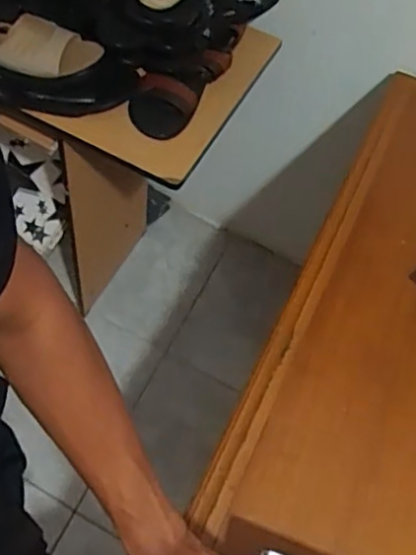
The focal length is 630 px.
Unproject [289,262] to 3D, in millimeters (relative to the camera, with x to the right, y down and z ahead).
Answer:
(218, -43, 1731)

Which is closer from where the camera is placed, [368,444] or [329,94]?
[368,444]

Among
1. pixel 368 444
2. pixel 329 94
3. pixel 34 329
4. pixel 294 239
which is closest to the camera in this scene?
pixel 34 329

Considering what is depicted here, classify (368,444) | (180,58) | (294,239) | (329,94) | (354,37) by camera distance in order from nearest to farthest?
(368,444)
(180,58)
(354,37)
(329,94)
(294,239)

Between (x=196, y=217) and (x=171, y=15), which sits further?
(x=196, y=217)

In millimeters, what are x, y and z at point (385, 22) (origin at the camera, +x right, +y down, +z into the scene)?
(306, -437, 1054)

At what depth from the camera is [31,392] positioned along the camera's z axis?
475 millimetres

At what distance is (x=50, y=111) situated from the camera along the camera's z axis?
96.4 centimetres

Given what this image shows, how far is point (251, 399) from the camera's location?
2.573 feet

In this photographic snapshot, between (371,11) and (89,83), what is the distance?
49.9 centimetres

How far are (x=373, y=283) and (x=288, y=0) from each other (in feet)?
1.756

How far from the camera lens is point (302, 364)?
815 millimetres

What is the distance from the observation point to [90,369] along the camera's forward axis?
0.473 meters

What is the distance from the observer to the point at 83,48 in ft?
2.989

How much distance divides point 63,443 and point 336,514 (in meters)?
0.367

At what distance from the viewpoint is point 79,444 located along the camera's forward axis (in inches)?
19.52

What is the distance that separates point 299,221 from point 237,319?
1.110 feet

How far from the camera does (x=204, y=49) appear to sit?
0.985 meters

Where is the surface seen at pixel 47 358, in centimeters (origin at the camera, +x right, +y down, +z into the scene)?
(-11.3, 5.6, 45.2)

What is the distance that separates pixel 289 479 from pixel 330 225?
34.5 centimetres

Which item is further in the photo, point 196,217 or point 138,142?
point 196,217

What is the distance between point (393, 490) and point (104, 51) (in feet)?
2.265

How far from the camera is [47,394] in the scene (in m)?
0.472
